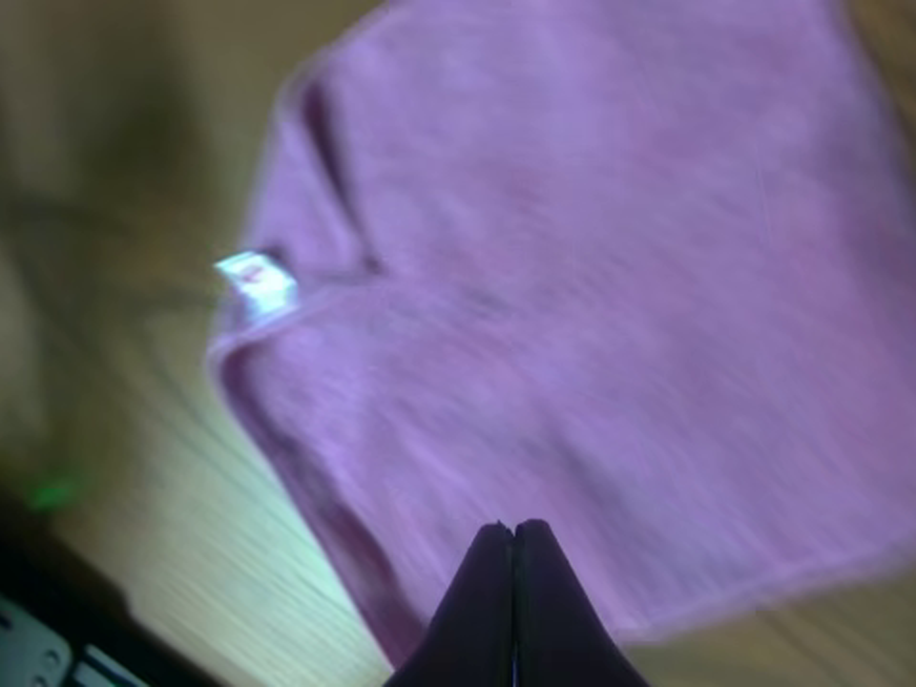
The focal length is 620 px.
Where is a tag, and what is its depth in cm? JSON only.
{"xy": [264, 283], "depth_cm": 29.4}
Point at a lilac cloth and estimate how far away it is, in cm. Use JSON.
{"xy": [615, 342], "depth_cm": 26.7}
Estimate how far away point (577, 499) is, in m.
0.28
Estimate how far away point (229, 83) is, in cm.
28.1
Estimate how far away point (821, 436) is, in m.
0.26
